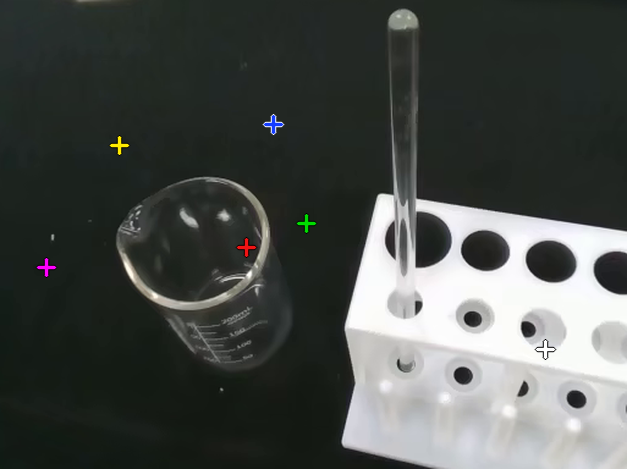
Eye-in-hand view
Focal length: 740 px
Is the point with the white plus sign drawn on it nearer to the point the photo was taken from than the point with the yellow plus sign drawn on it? Yes
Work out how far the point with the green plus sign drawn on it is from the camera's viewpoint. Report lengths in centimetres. Around 45.2 centimetres
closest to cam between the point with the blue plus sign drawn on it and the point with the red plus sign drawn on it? The point with the red plus sign drawn on it
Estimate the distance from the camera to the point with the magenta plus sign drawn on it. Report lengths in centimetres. Around 45.8 centimetres
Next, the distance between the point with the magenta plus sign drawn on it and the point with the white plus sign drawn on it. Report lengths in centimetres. Around 29.8 centimetres
